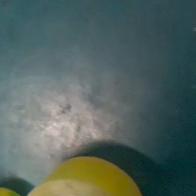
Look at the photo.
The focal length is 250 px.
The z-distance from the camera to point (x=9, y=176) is 117 millimetres.
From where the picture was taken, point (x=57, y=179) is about 88 millimetres away.
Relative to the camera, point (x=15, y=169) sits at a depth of 115 millimetres.
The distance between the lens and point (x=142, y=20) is 89 millimetres.
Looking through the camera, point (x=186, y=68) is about 86 millimetres away.
